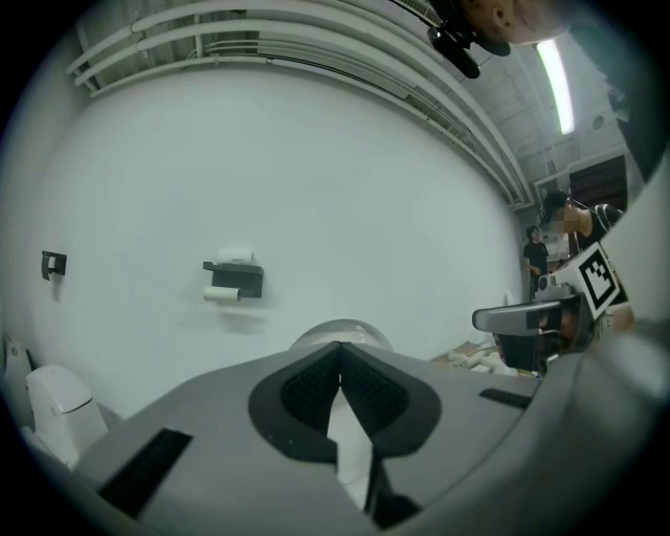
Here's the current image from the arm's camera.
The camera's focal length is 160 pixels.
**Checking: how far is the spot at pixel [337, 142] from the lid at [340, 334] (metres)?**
I'd say 0.849 metres.

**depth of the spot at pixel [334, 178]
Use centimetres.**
Estimated at 63.9 centimetres.

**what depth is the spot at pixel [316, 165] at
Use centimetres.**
Roughly 61.6 centimetres from the viewpoint.

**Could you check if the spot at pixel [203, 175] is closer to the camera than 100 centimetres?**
Yes

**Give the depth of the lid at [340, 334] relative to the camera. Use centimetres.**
The lid at [340, 334] sits about 38.1 centimetres away.

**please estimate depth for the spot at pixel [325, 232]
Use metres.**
0.593 metres, roughly.

